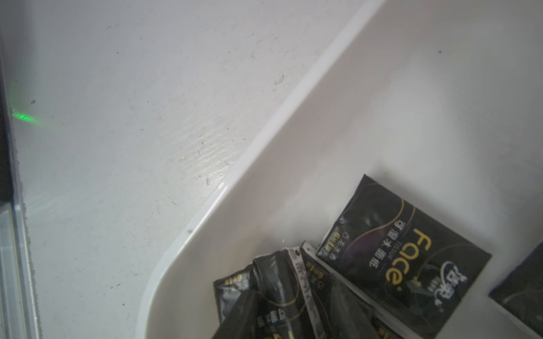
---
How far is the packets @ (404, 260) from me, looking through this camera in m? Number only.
0.101
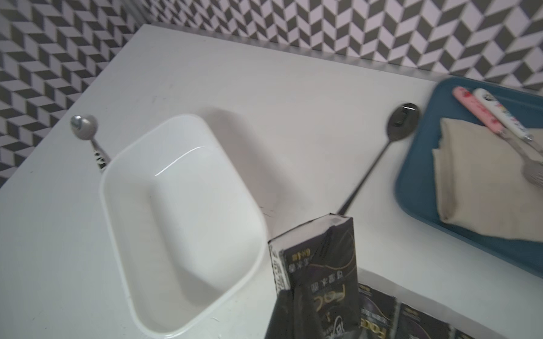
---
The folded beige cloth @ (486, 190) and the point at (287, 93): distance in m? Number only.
0.303
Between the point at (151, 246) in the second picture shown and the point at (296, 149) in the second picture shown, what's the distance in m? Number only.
0.249
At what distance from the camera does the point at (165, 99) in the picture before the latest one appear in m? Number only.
0.178
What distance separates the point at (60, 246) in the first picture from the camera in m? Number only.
0.189
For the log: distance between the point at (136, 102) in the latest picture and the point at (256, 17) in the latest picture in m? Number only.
0.290
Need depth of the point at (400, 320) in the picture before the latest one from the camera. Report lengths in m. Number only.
0.101
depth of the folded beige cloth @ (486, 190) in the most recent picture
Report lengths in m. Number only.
0.233
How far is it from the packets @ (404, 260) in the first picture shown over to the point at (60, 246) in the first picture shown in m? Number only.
0.277
